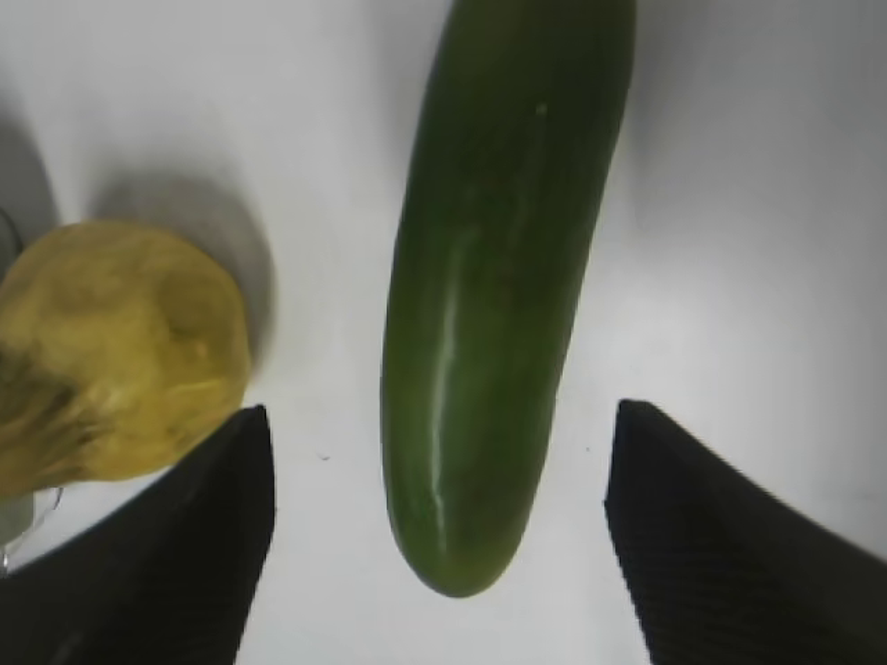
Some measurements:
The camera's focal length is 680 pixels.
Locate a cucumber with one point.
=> (499, 279)
